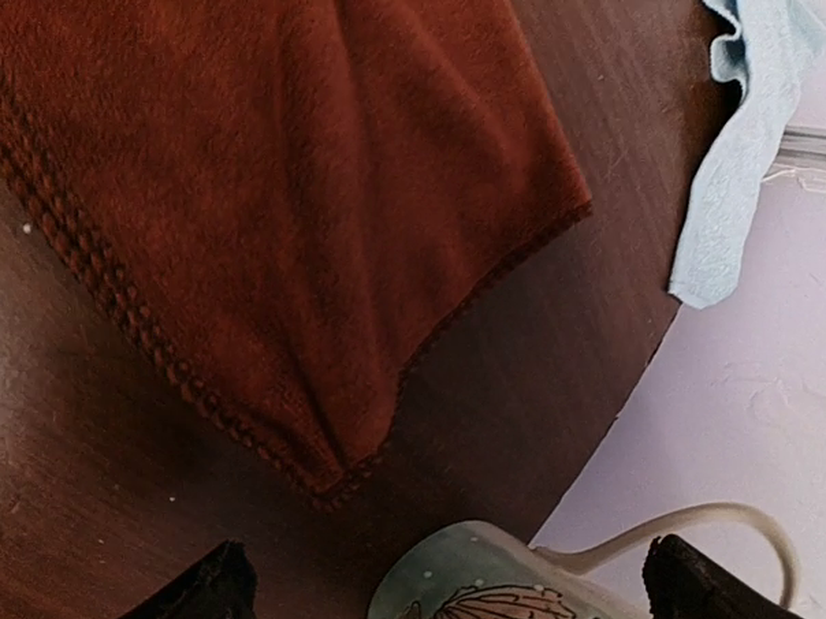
what sideways move puts the gripper in line with the cloth @ (x=283, y=187)?

Left: 1.5 inches

What's the depth to the cloth @ (x=283, y=187)?

3.8 inches

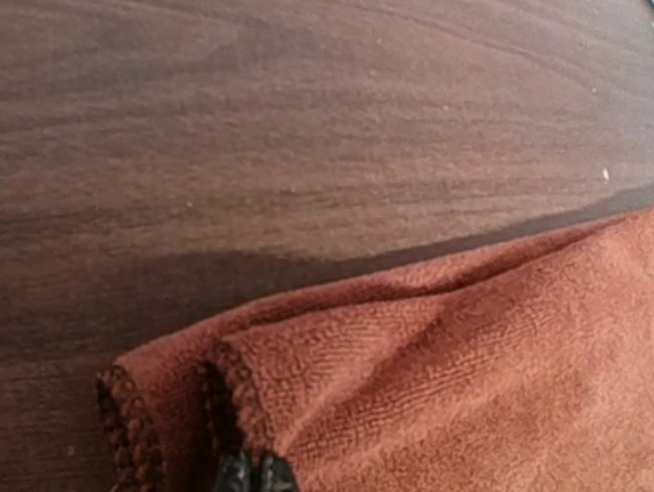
what sideways move puts the gripper in line with the cloth @ (x=525, y=403)?

Right: 3.2 inches

What's the depth to the cloth @ (x=525, y=403)?

5.5 inches

